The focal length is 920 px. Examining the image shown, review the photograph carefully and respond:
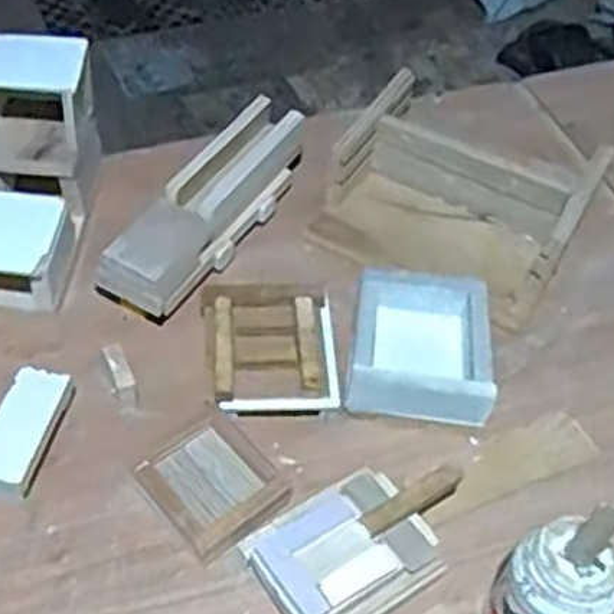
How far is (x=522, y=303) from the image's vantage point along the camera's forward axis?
99.4 cm

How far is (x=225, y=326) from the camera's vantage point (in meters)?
0.90

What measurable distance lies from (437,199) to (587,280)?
0.628ft

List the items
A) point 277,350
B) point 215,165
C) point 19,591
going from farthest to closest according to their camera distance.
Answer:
point 215,165 → point 277,350 → point 19,591

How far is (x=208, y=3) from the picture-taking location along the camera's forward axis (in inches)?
100.52

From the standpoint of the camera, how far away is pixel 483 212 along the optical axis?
1078mm

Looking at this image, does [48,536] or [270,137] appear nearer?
[48,536]

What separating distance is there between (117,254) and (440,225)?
0.38 meters

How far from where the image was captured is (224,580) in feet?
2.53

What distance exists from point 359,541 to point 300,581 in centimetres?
6.2

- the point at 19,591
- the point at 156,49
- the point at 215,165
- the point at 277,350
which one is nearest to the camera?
the point at 19,591

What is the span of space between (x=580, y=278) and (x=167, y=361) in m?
0.49

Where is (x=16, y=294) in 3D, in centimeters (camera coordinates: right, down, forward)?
(-29.2, -1.2, 90.4)

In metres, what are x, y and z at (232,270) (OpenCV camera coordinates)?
(-0.082, -0.040, 0.999)

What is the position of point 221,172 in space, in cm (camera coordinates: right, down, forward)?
(-9.3, -14.4, 98.9)

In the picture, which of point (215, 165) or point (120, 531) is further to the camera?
point (215, 165)

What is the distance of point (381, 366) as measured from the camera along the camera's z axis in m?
0.87

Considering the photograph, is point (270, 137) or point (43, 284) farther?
point (270, 137)

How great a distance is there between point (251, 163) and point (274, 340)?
209mm

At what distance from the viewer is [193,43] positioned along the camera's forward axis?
2.47 m

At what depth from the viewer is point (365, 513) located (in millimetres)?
778

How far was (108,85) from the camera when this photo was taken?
2.25 m

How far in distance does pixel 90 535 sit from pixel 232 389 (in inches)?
7.31
